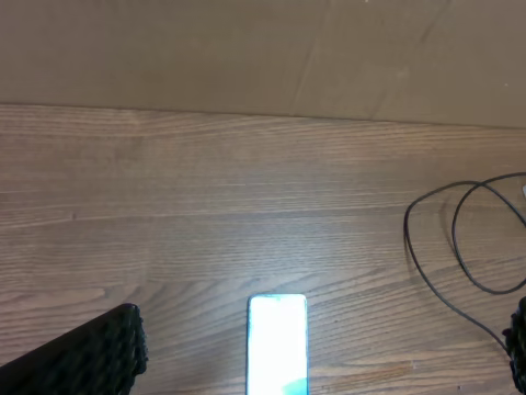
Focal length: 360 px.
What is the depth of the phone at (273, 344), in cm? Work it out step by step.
Actual size ≈ 7.5 cm
Opposite edges: (248, 344), (307, 344)
Apparent size = 307 − 248 = 59 px
Depth = focal length × actual size ÷ apparent size = 360 × 7.5 ÷ 59 = 45.8 cm
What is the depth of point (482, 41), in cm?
48.3
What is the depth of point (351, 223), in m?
0.55
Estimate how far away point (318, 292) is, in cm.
49.5
